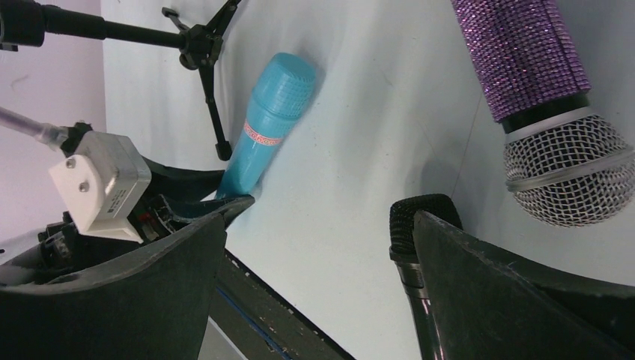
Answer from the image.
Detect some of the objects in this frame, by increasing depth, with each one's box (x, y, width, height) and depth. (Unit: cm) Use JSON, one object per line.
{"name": "purple glitter microphone", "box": [452, 0, 183, 227], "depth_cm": 13.6}
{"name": "black tripod", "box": [0, 0, 241, 160], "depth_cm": 19.3}
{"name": "black microphone", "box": [389, 194, 73, 166], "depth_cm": 19.6}

